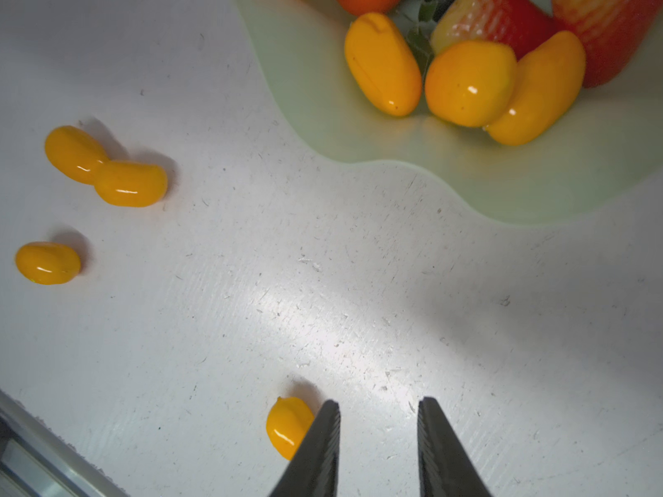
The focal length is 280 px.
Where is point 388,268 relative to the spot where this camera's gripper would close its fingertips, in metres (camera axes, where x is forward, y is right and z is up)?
(0.055, 0.020, 0.042)

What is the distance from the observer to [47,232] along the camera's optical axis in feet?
0.685

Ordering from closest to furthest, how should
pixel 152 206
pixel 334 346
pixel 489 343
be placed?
pixel 489 343 < pixel 334 346 < pixel 152 206

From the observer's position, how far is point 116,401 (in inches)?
7.98

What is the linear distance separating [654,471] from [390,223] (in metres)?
0.169

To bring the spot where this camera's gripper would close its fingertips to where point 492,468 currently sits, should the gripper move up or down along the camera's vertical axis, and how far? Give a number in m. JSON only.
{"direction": "down", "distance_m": 0.056}

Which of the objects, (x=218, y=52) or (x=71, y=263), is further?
(x=71, y=263)

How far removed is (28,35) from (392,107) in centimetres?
25.0

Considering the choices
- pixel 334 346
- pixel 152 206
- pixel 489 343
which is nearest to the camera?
pixel 489 343

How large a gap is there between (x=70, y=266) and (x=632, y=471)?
0.333 metres

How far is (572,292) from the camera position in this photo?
12.6cm

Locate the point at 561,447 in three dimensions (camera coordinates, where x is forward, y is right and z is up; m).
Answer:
(0.131, 0.116, -0.094)

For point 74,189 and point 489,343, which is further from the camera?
point 74,189

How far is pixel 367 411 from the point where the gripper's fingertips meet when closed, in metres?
0.072

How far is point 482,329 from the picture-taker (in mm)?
138

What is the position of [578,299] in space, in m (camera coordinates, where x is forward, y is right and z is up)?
(0.126, 0.119, -0.023)

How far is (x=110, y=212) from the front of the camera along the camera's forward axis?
195 millimetres

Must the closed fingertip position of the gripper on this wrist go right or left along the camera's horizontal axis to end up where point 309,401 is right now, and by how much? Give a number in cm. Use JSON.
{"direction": "left", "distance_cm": 2.4}

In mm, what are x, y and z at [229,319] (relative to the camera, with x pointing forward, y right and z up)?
(176, -62, -41)

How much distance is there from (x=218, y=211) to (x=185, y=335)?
0.258 feet

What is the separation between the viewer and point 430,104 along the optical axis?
10.3 centimetres

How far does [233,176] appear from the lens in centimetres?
16.9

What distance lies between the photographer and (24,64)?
0.667 ft

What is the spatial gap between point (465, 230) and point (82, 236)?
0.806 ft

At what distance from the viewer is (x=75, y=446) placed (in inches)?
8.43

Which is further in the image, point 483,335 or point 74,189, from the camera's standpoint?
point 74,189

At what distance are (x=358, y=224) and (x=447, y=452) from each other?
0.105 m
